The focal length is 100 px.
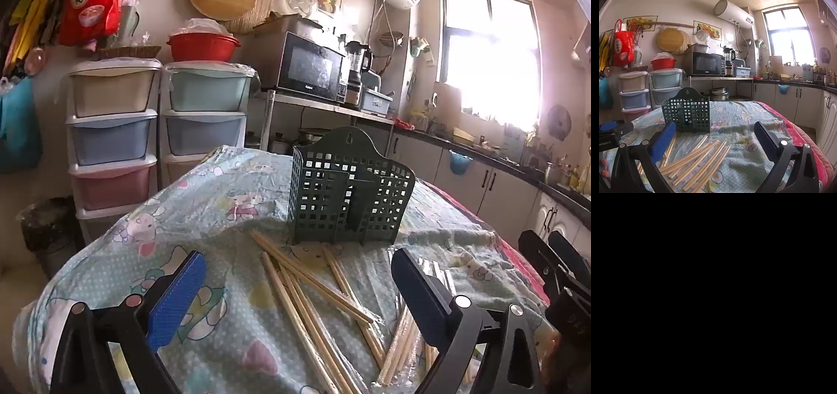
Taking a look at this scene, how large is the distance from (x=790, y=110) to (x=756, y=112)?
108.9 cm

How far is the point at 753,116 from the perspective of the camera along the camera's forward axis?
1.489ft

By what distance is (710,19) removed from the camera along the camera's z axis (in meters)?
1.336

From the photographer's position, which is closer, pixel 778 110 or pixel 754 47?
pixel 778 110

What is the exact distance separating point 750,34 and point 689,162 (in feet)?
7.570

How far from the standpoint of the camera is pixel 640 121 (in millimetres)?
364

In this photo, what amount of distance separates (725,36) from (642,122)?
1853mm

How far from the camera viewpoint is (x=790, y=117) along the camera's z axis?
1.155 meters

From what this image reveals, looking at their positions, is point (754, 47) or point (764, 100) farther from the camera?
point (754, 47)

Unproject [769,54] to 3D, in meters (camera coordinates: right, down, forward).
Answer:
(1.153, -0.937, 1.766)

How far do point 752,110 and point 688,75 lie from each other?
0.772 meters

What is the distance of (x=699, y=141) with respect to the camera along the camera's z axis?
10.79 inches

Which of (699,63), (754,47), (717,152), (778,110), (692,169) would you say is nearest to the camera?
(692,169)

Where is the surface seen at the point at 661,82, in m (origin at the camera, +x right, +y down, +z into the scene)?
(-0.527, -0.133, 0.787)

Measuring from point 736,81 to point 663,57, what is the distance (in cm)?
141.3

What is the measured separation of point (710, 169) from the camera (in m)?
0.163

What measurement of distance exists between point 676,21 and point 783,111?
2.129 m

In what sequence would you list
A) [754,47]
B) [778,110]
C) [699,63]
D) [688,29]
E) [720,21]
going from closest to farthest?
1. [699,63]
2. [688,29]
3. [778,110]
4. [720,21]
5. [754,47]

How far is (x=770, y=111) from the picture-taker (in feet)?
1.616

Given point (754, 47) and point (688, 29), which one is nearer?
point (688, 29)

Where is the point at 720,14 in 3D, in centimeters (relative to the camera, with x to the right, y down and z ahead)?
(5.7, -142.4, 121.8)

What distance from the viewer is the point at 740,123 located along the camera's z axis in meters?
0.388

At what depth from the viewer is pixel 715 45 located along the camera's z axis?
148.1 centimetres
